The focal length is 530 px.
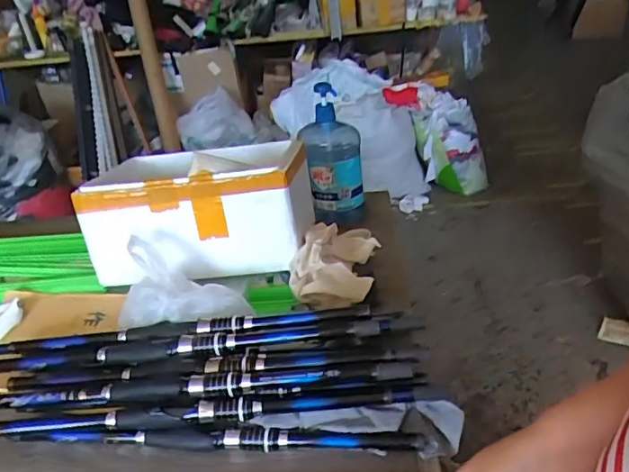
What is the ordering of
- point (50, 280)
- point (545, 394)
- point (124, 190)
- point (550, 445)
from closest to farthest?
1. point (550, 445)
2. point (124, 190)
3. point (50, 280)
4. point (545, 394)

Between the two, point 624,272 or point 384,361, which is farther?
point 624,272

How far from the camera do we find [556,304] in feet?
6.479

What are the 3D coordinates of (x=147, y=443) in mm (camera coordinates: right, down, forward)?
(-204, 253, 654)

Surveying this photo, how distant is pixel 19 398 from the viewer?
0.681 m

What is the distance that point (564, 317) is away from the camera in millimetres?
1885

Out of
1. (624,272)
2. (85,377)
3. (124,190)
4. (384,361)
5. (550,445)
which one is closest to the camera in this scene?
(550,445)

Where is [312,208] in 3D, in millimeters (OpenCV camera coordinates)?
(-3, -55, 1059)

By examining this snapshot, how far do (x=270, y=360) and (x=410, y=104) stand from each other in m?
2.427

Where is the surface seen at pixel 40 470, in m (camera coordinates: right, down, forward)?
(-0.329, 0.282, 0.648)

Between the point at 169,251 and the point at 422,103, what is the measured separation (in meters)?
2.298

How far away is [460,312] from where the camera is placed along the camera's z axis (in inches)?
76.77

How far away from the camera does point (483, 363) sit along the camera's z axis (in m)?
1.764

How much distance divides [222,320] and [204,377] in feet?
0.285

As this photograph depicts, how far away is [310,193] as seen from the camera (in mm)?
1030

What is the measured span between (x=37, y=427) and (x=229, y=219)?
0.361m

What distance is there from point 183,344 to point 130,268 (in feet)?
0.715

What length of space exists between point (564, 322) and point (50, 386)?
1.697m

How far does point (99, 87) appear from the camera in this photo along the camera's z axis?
256.8cm

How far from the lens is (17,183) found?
8.581ft

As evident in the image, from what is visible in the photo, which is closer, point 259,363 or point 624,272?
point 259,363

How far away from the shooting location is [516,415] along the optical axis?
5.129 ft
